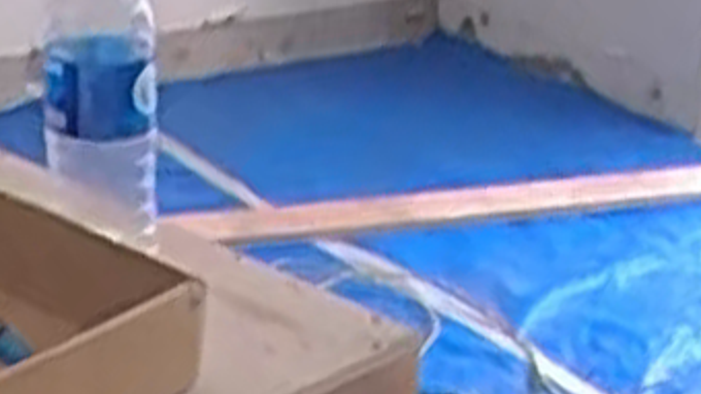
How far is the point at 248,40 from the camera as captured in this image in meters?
2.932

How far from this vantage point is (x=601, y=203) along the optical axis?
2.158m

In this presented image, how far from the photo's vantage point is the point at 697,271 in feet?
7.071

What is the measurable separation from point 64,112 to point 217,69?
6.092 ft

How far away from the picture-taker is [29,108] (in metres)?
2.565

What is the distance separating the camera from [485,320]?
1940mm

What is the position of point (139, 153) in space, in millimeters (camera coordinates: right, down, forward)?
(-153, -31, 1112)

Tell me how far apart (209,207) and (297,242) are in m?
0.165

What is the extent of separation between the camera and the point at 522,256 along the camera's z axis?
7.195 ft

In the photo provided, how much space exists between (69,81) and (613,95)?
1.887 m

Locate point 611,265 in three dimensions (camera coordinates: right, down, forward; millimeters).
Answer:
(353, 92, 2084)

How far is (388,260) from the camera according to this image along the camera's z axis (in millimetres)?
2117

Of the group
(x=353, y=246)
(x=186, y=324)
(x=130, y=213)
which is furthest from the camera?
(x=353, y=246)

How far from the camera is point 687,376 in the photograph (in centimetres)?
178.9

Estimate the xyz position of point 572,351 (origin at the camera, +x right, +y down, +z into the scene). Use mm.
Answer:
(276, 193, 1913)

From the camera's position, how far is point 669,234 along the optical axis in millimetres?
2230

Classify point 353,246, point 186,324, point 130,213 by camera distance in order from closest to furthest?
point 186,324
point 130,213
point 353,246

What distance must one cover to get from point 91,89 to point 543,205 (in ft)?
4.280

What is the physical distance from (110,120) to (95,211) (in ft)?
0.305

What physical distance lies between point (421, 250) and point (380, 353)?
115.6 centimetres

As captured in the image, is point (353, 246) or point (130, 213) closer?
point (130, 213)

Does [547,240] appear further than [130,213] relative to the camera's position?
Yes
